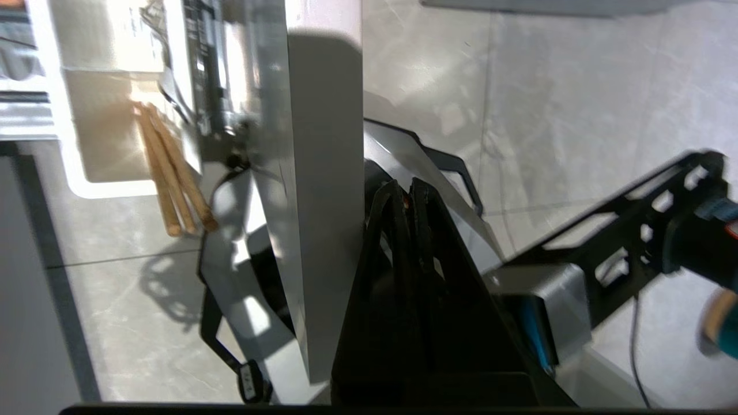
Need the closer of the spot at pixel column 51, row 44 and the spot at pixel column 229, row 392 to the camera. Answer: the spot at pixel column 51, row 44
camera to the spot at pixel column 63, row 32 distance pls Answer: 24.5 centimeters
how far apart the spot at pixel column 51, row 44 and the spot at pixel column 63, row 32 Answer: 1.6 centimeters
